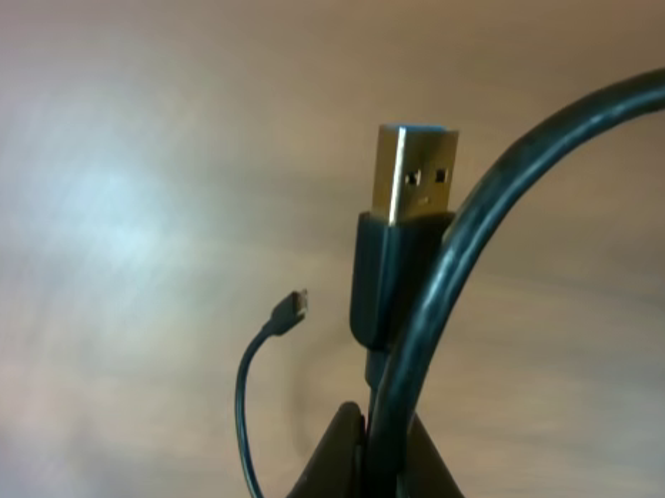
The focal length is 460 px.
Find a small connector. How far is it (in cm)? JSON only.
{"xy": [417, 147], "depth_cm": 8.0}
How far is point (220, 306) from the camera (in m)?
0.309
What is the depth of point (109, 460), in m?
0.301
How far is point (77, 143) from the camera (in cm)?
31.7
